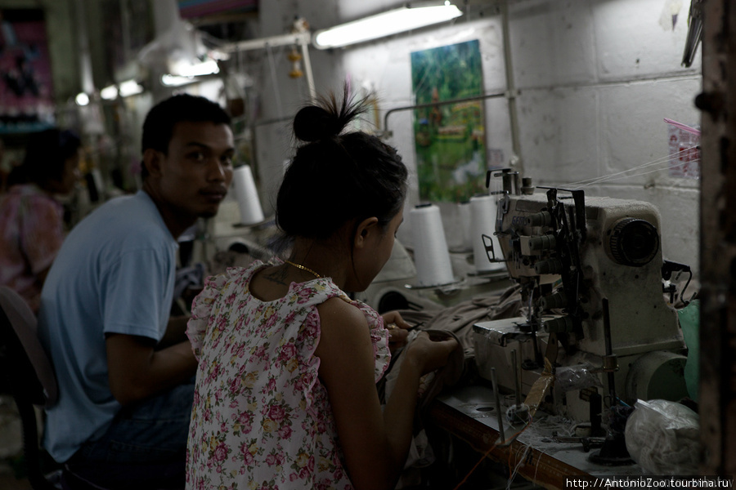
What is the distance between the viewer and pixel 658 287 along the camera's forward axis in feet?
4.40

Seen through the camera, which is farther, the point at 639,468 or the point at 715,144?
the point at 639,468

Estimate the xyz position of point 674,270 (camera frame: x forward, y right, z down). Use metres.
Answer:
(1.40, 0.64, 0.05)

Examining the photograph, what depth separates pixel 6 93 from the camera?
9.04 metres

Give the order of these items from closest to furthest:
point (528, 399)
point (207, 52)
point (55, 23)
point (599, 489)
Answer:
point (599, 489)
point (528, 399)
point (207, 52)
point (55, 23)

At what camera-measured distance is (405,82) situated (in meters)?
3.03

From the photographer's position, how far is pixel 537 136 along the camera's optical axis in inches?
93.7

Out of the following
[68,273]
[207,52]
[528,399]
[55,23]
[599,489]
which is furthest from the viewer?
[55,23]

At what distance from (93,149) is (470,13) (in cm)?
579

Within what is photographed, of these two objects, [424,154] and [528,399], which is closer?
[528,399]

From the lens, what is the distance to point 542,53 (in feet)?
7.57

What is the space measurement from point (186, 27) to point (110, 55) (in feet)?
13.8

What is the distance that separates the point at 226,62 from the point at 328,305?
3.29 m

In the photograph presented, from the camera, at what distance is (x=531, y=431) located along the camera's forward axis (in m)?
1.31

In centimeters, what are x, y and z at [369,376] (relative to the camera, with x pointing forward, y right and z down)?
(118, 0, 23)

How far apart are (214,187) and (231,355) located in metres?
1.06

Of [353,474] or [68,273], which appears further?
[68,273]

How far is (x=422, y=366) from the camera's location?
54.9 inches

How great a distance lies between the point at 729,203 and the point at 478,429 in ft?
2.57

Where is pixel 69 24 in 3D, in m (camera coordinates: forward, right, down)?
(9.18, -4.11, -3.04)

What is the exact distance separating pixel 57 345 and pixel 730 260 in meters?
1.71

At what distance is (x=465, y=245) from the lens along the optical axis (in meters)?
2.41

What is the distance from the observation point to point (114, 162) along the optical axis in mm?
7453
